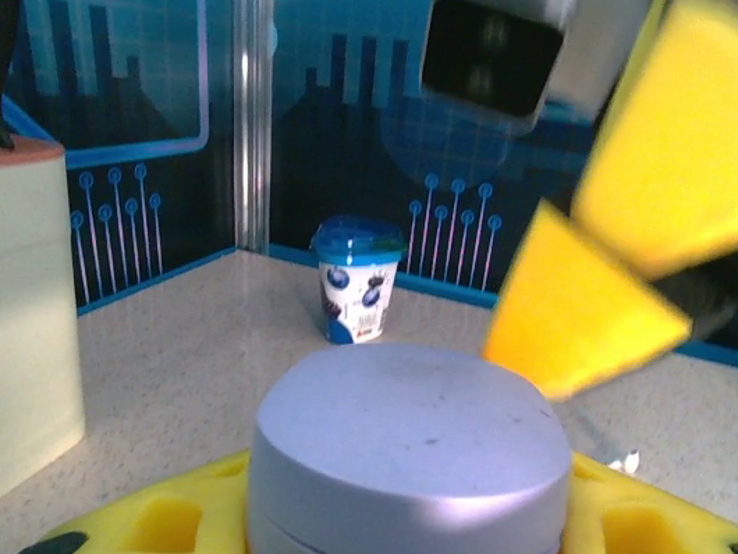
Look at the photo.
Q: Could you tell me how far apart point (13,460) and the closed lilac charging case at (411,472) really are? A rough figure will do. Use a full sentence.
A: As the crow flies, point (13,460) to the closed lilac charging case at (411,472) is 37 cm.
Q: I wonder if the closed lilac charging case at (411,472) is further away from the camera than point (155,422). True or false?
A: False.
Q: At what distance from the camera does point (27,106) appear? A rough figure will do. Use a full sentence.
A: The distance from the camera to point (27,106) is 52 cm.
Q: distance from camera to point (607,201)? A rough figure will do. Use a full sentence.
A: The range from the camera to point (607,201) is 8 cm.
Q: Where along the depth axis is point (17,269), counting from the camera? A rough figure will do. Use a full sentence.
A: Relative to the camera, point (17,269) sits at a depth of 31 cm.
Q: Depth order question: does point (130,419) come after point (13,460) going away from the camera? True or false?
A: True.
